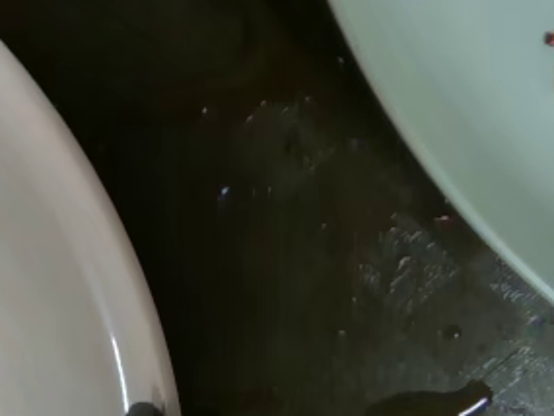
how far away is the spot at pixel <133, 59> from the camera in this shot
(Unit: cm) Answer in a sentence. It's roughly 8.7 centimeters from the lens.
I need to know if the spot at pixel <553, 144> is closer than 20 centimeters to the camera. yes
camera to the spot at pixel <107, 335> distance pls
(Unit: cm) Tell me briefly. Somewhere near 9.5 centimeters.
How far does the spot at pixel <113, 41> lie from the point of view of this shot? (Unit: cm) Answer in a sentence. It's about 8.6 centimeters away.
